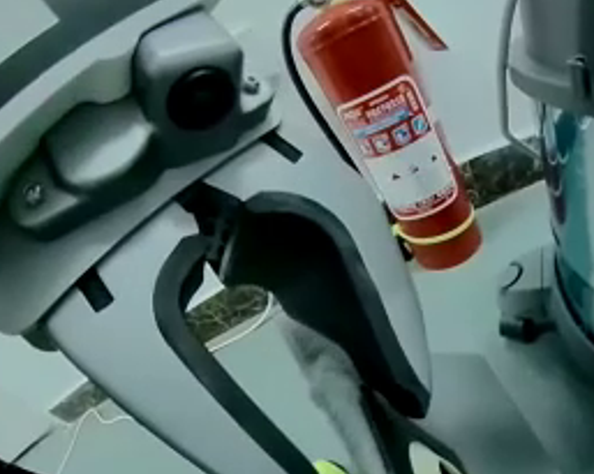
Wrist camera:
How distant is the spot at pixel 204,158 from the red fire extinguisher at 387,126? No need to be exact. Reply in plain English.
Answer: From the red fire extinguisher at 387,126 to the spot at pixel 204,158 it is 0.37m.
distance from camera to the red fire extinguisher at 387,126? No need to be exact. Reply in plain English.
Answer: From where the picture was taken, the red fire extinguisher at 387,126 is about 0.45m away.
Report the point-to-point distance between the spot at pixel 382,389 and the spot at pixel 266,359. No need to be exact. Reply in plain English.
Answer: Between the spot at pixel 382,389 and the spot at pixel 266,359, the distance is 0.56m.
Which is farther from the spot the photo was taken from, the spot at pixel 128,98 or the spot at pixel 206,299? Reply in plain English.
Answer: Of the two, the spot at pixel 128,98 and the spot at pixel 206,299, the farther is the spot at pixel 206,299.
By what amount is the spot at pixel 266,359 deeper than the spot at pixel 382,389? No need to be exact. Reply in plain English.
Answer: The front-to-back separation from the spot at pixel 382,389 back to the spot at pixel 266,359 is 0.53m.
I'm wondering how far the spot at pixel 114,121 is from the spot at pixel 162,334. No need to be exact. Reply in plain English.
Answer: The distance separating the spot at pixel 162,334 and the spot at pixel 114,121 is roughly 0.07m.
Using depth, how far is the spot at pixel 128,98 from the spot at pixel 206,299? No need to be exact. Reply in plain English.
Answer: The spot at pixel 128,98 and the spot at pixel 206,299 sit about 0.72m from each other.
